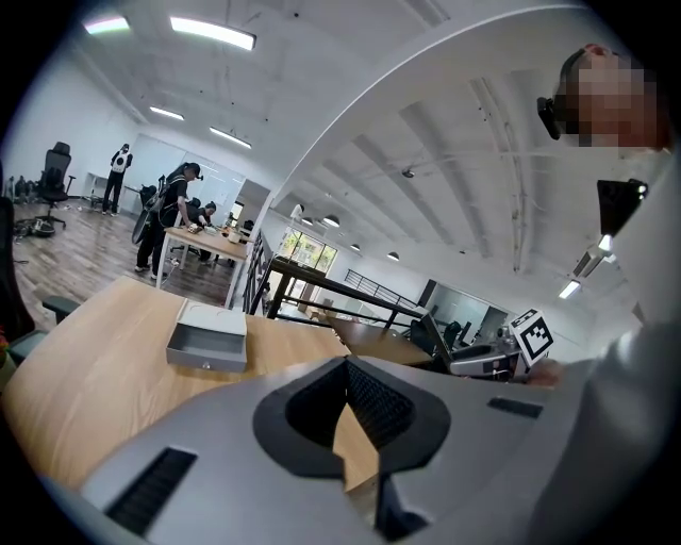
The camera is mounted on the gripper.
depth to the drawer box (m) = 0.43
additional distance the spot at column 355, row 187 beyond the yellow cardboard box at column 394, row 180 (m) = Not in view
